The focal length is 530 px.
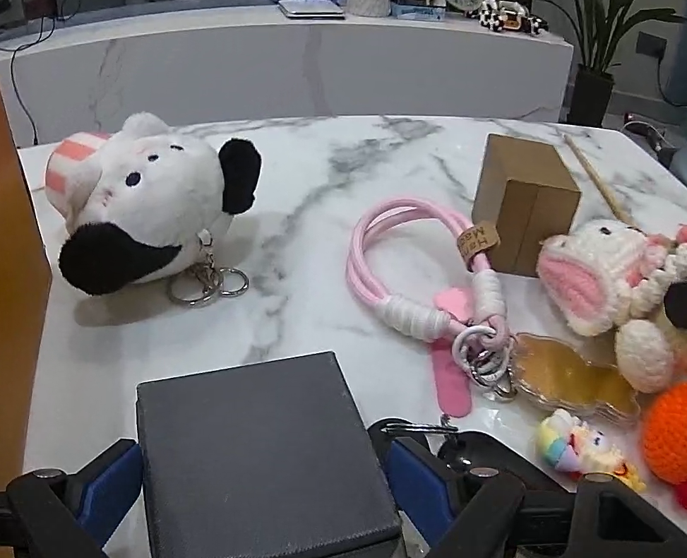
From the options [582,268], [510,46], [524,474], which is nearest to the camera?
[524,474]

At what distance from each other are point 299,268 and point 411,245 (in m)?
0.069

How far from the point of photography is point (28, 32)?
1152 mm

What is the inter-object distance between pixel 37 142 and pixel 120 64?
305 mm

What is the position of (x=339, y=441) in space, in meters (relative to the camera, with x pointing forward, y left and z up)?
(0.160, 0.001, -0.051)

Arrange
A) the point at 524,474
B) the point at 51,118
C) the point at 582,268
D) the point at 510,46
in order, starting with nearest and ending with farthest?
the point at 524,474 → the point at 582,268 → the point at 51,118 → the point at 510,46

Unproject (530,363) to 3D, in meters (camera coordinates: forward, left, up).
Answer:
(0.224, -0.085, -0.036)

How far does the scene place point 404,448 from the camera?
0.426ft

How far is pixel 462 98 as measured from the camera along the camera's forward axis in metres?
1.405

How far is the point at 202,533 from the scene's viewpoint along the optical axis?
131 mm

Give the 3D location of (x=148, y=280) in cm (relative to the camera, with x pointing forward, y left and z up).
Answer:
(26.1, 10.1, 0.0)

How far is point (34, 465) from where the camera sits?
0.566 ft

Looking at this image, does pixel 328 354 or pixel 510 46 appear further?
pixel 510 46

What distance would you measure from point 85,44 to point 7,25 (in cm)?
36.9

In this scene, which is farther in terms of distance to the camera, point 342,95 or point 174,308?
point 342,95

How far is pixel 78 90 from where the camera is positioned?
1127 mm

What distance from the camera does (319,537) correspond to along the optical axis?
135 millimetres

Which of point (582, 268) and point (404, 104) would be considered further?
point (404, 104)

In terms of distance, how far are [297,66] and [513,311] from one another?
3.746ft

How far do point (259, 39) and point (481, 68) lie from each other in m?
0.611

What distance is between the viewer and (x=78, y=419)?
0.193m

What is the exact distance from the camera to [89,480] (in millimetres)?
98

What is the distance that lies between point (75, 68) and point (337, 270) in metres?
1.148
